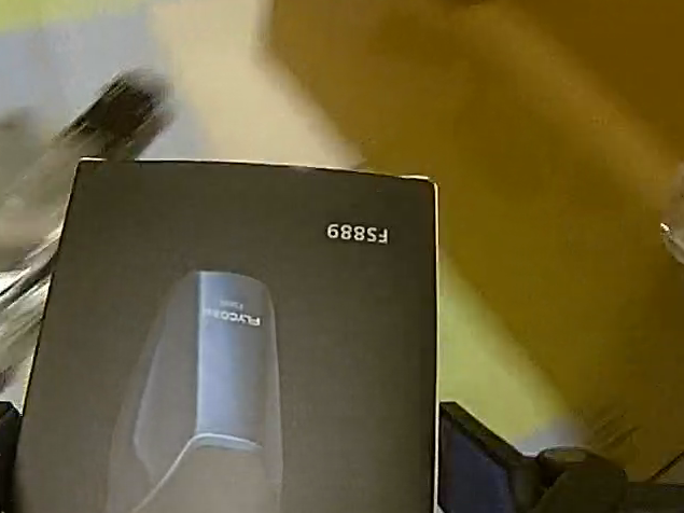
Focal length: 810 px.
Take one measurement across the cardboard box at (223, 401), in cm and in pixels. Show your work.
True size ≈ 6.7 cm
Opposite edges: (28, 389), (435, 416)
Apparent size = √((435 - 28)² + (416 - 389)²) = 408 px
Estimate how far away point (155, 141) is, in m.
0.436
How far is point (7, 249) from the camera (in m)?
0.337
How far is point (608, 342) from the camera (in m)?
0.302
